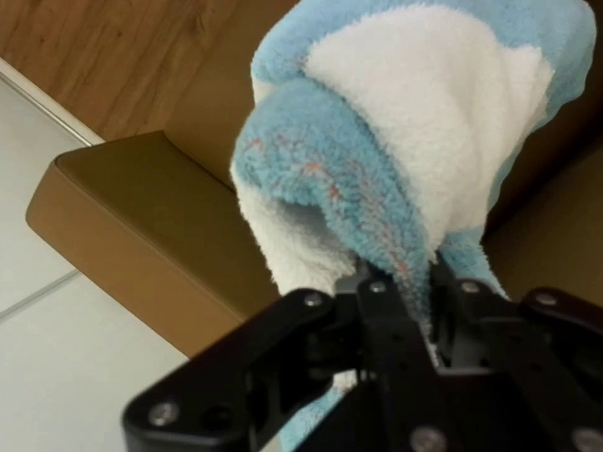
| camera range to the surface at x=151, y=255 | 0.549 metres |
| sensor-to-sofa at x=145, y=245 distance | 0.548 metres |
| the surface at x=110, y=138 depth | 1.255 metres |
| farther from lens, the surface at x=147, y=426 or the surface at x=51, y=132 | The surface at x=51, y=132 |
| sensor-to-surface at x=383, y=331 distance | 0.100 metres |
